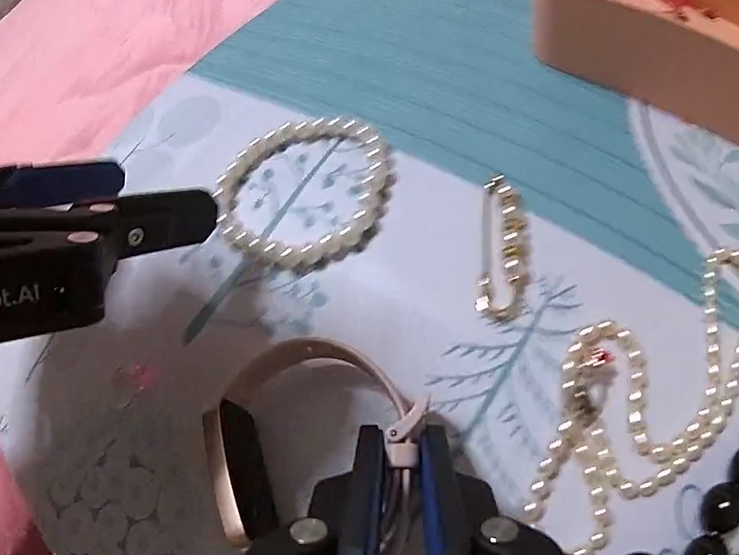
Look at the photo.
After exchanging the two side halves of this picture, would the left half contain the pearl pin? Yes
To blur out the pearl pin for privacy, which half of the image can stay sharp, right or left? Left
